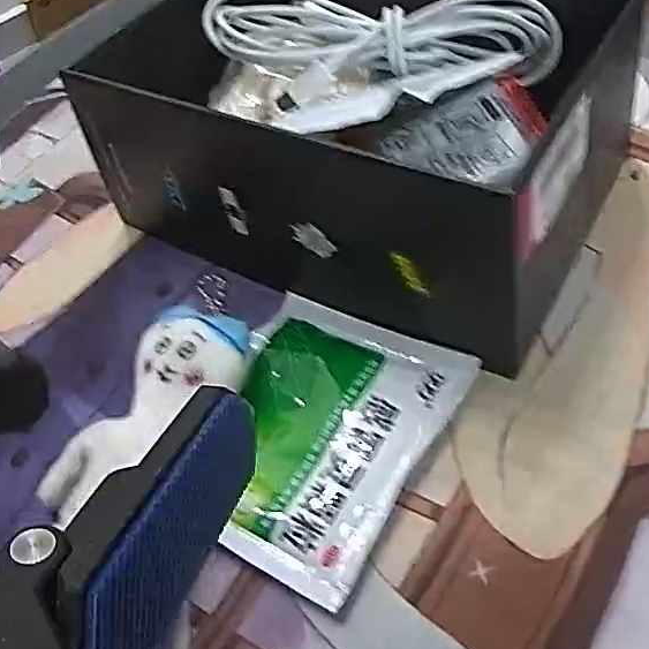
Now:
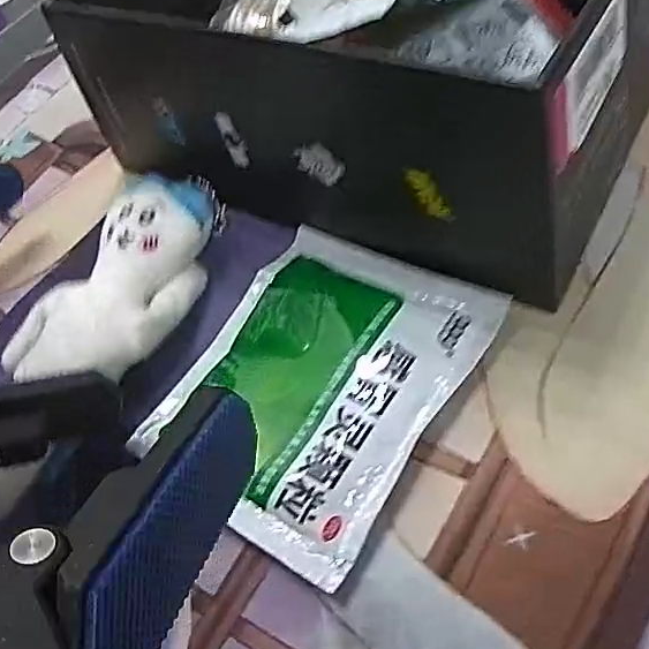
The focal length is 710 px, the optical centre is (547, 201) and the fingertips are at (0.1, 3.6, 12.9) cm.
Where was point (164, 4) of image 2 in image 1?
[173, 83]
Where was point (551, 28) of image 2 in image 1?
[522, 127]
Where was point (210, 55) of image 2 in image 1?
[214, 136]
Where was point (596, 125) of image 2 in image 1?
[558, 219]
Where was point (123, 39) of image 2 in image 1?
[133, 111]
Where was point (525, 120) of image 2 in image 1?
[496, 217]
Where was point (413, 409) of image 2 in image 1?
[396, 457]
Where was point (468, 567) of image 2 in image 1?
[435, 596]
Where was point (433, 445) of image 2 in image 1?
[410, 490]
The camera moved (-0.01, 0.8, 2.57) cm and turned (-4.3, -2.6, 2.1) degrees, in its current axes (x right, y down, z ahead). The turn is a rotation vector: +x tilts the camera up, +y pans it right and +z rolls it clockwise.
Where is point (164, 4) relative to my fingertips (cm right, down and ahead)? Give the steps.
Same point in image 1: (173, 83)
Lens distortion: too large to triangulate
Depth by eye ≈ 22.5 cm
Right of the camera ≈ -14.0 cm
Down from the camera ≈ -7.2 cm
Offset = (right, down, depth) - fingertips = (-14.0, -7.2, 22.5) - (0.1, 3.6, 12.9) = (-14.1, -10.8, 9.6) cm
If I closed now, would that point be between the fingertips? no
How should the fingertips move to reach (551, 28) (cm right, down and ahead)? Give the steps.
Same point in image 1: (522, 127)
Lens distortion: too large to triangulate
Depth by eye ≈ 19.6 cm
Right of the camera = (x - centre x) · depth / focal length = (551 - 547) · 19.6 / 710 = 0.1 cm
Down from the camera = (y - centre y) · depth / focal length = (28 - 201) · 19.6 / 710 = -4.8 cm
Offset = (right, down, depth) - fingertips = (0.1, -4.8, 19.6) - (0.1, 3.6, 12.9) = (0.0, -8.4, 6.7) cm
If I closed now, would that point be between the fingertips? no
